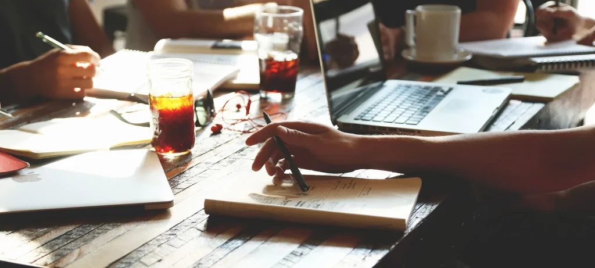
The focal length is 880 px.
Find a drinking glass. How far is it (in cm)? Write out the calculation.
Pixel: (171, 106)
Edge pixels: (169, 58), (174, 154)
Size in pixels = √((174 − 169)² + (154 − 58)²) = 96 px
Actual size ≈ 12.3 cm
Distance = focal length × actual size / size in pixels = 880 × 12.3 / 96 = 112.8 cm
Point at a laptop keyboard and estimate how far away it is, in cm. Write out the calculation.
Pixel: (404, 104)
Edge pixels: (355, 119), (450, 90)
Size in pixels = √((450 − 355)² + (119 − 90)²) = 99 px
Actual size ≈ 14.4 cm
Distance = focal length × actual size / size in pixels = 880 × 14.4 / 99 = 128.0 cm
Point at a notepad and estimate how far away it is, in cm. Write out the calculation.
Pixel: (319, 200)
Edge pixels: (206, 198), (415, 202)
Size in pixels = √((415 − 206)² + (202 − 198)²) = 209 px
Actual size ≈ 22.9 cm
Distance = focal length × actual size / size in pixels = 880 × 22.9 / 209 = 96.4 cm
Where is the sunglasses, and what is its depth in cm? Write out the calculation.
Pixel: (199, 110)
Edge pixels: (109, 112), (214, 108)
Size in pixels = √((214 − 109)² + (112 − 108)²) = 105 px
Actual size ≈ 14.7 cm
Distance = focal length × actual size / size in pixels = 880 × 14.7 / 105 = 123.2 cm
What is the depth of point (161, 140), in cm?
112.1
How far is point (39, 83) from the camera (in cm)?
134.5
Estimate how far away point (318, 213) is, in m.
0.943
